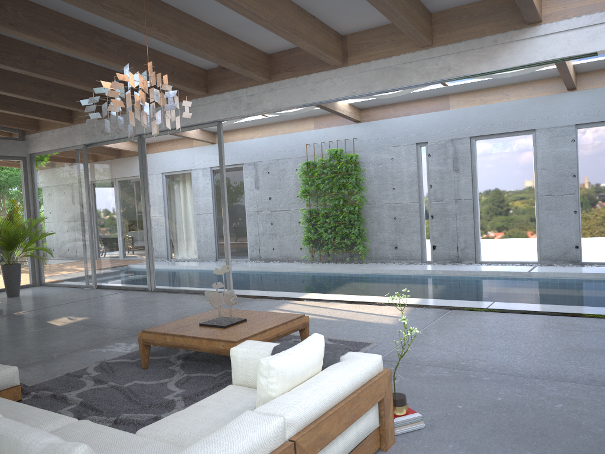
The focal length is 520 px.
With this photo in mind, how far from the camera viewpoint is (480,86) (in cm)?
993

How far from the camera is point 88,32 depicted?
6.30 m

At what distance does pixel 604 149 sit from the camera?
905 cm

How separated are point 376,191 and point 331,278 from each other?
8.06 ft

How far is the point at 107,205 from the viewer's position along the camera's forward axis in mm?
9759

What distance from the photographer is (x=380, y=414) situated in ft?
9.31

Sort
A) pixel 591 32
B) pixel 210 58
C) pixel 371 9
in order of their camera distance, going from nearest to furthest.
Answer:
pixel 591 32 → pixel 371 9 → pixel 210 58

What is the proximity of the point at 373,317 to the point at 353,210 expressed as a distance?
18.4 feet

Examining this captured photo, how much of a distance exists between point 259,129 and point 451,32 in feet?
24.6

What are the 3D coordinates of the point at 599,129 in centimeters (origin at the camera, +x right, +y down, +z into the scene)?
(514, -169, 907)

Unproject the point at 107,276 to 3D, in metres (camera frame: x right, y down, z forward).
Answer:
(-3.67, 0.93, 9.88)

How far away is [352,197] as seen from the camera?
1133 cm

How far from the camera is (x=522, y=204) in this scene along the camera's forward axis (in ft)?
32.2

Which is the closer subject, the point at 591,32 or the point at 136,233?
the point at 591,32

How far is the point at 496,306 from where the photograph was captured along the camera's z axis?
634 cm

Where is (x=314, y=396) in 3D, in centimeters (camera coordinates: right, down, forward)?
(5, 75, 232)

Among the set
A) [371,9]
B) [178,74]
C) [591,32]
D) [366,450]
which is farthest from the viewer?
[178,74]

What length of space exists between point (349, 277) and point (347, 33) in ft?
15.5

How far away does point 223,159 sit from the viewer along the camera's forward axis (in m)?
8.18

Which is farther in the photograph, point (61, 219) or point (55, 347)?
point (61, 219)

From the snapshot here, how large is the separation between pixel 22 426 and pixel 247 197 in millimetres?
11507

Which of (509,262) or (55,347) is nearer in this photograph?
(55,347)

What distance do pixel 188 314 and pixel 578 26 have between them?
18.4 feet
